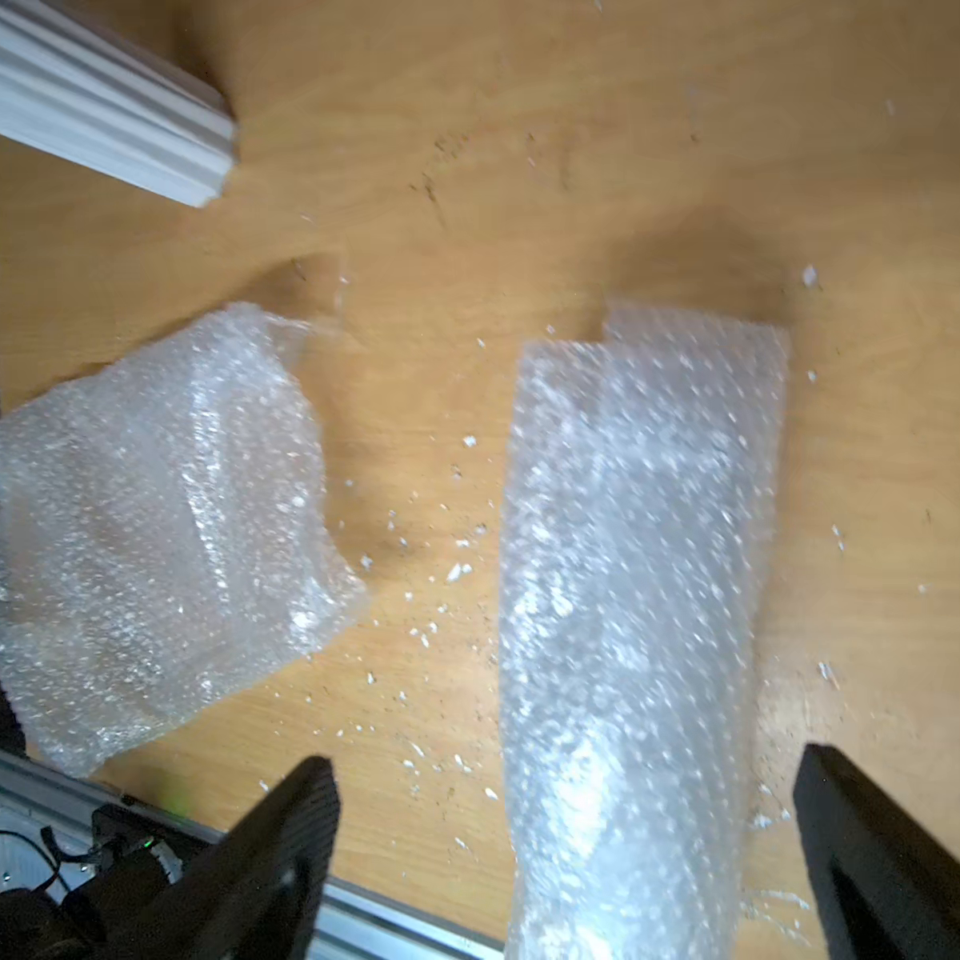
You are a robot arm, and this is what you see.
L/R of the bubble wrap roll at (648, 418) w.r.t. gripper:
right
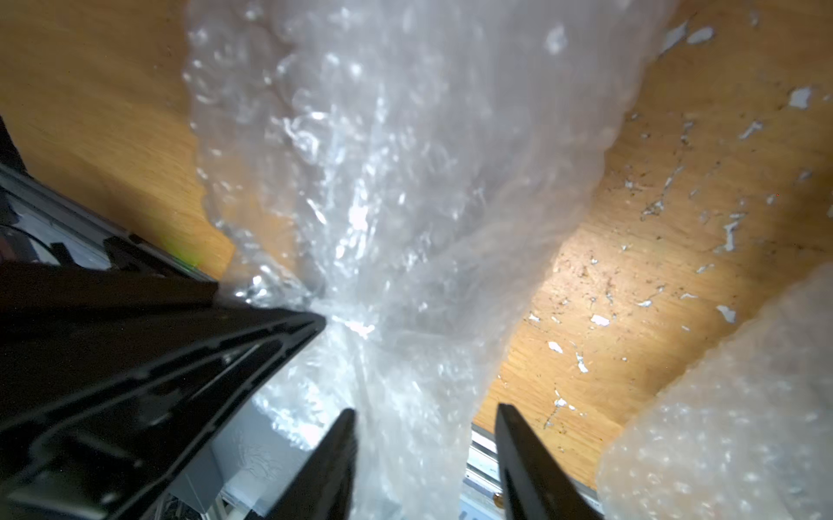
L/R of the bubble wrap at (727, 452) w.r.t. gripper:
right
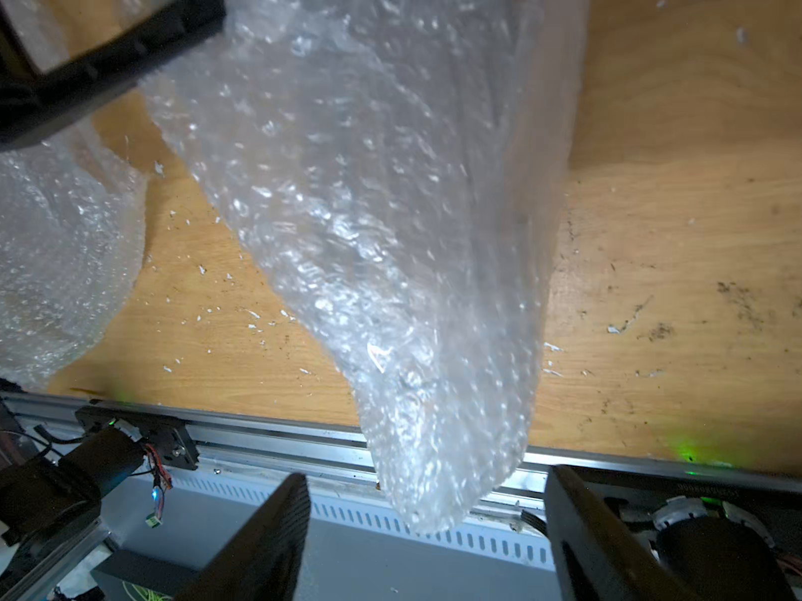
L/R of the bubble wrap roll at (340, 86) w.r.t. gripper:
left
